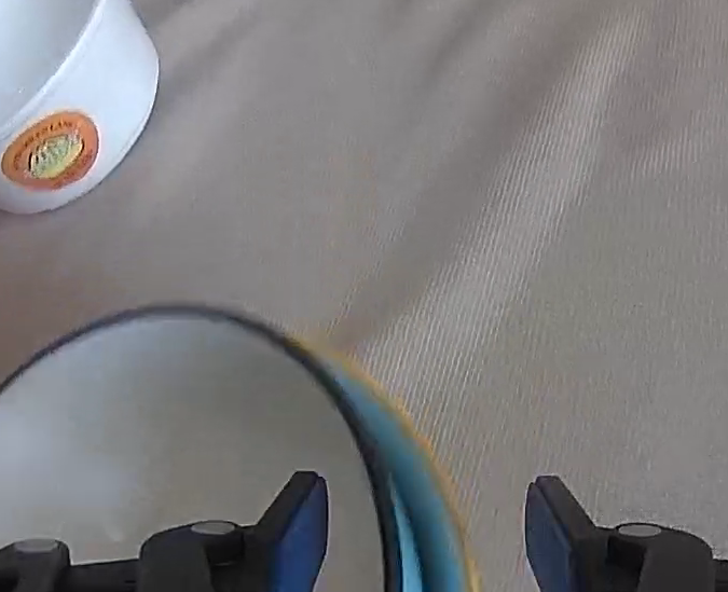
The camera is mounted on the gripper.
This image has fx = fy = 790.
What's the camera depth reading for the surface at (536, 397) in m? Round it. Number only.
Answer: 0.24
What distance is there between the surface at (260, 304) and the surface at (588, 123) in m? Round it. Number only.
Answer: 0.14
The surface at (184, 66) is how far from the camera in m? Round it. Number only.
Answer: 0.40
Would you say the surface at (588, 123) or the surface at (695, 577) is farther from the camera?
Answer: surface at (588, 123)
